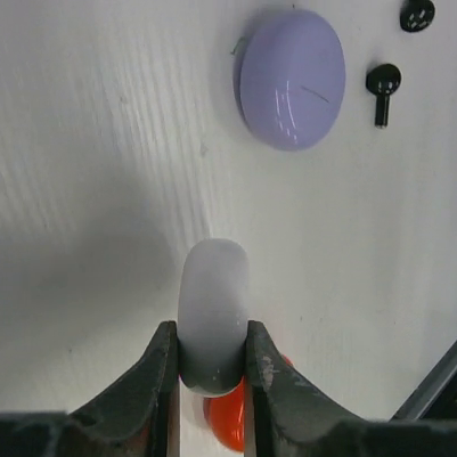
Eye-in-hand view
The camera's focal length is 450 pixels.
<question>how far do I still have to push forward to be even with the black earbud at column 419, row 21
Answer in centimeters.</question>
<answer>The black earbud at column 419, row 21 is 15.7 cm ahead.</answer>
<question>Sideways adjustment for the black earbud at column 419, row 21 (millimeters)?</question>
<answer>104 mm to the right to line up with the black earbud at column 419, row 21.</answer>
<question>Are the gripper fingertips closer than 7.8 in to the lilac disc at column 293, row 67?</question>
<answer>yes</answer>
